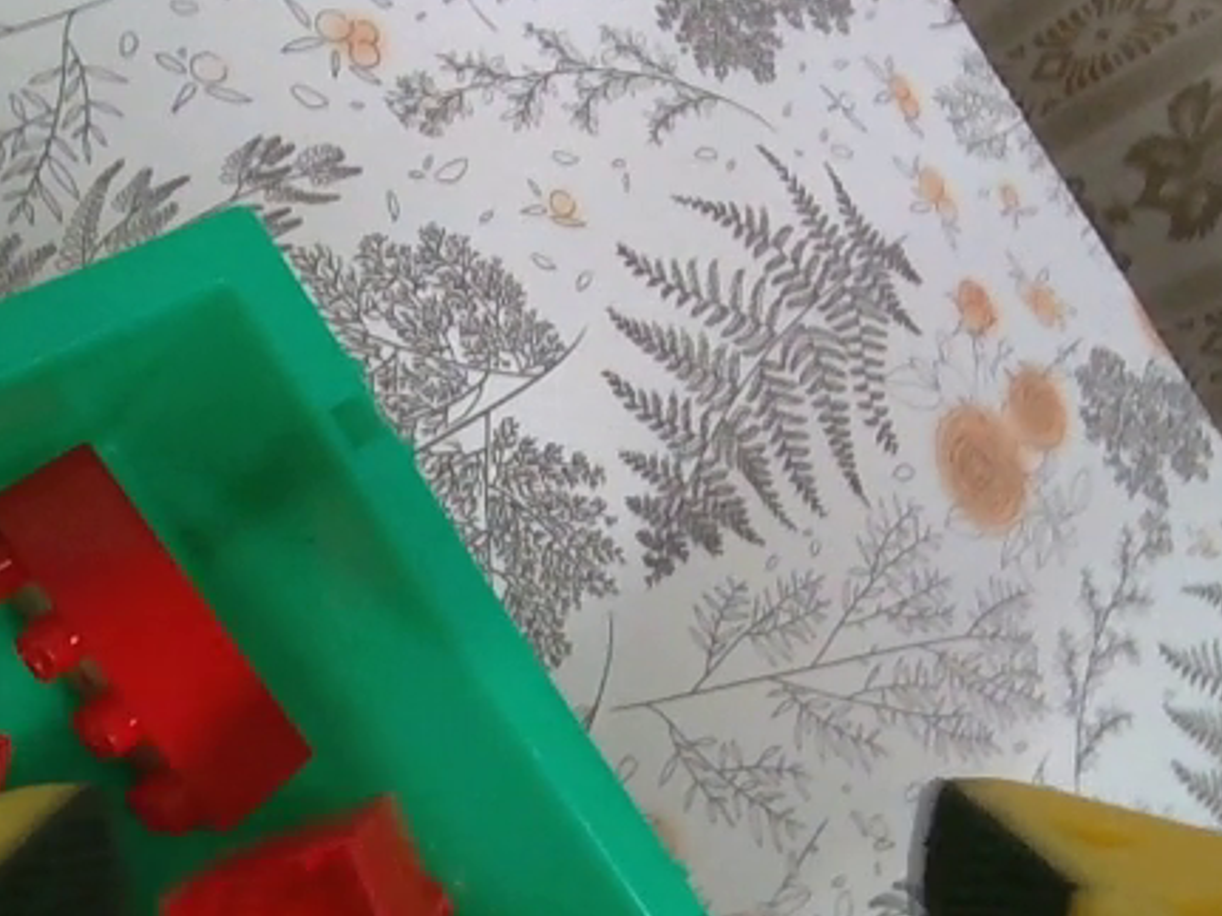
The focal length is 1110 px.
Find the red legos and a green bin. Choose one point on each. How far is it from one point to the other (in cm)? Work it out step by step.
Red legos: pixel (134, 642), depth ≈ 17.2 cm
Green bin: pixel (435, 571), depth ≈ 15.3 cm
Difference across the image ≈ 5.0 cm
Depth difference = 17.2 − 15.3 = 1.9 cm
Distance = √(difference across the image² + depth difference²) = √(5.0² + 1.9²) = 5.3 cm
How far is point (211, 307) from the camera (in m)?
0.153
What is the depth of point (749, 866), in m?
0.258
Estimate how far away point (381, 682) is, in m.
0.172
